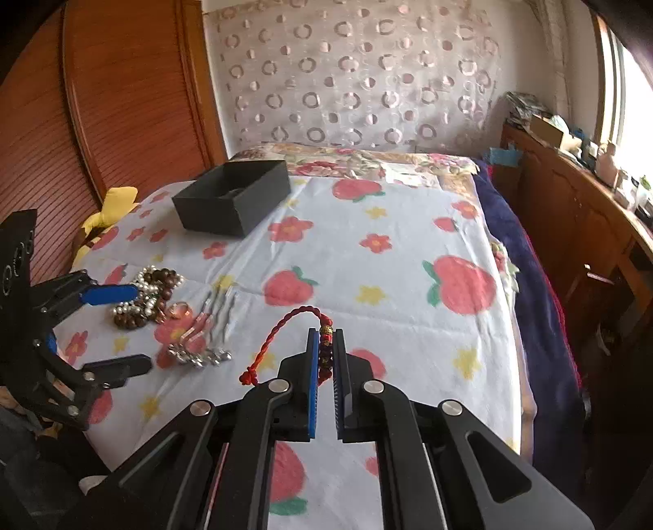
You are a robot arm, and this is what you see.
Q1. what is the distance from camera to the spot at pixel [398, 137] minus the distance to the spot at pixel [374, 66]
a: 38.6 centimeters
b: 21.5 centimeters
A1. a

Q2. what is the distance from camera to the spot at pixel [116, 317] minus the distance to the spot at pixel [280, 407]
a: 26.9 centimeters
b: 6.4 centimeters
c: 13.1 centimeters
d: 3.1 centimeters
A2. c

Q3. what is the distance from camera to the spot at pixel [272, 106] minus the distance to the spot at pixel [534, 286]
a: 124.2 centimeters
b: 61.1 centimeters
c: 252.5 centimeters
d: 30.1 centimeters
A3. a

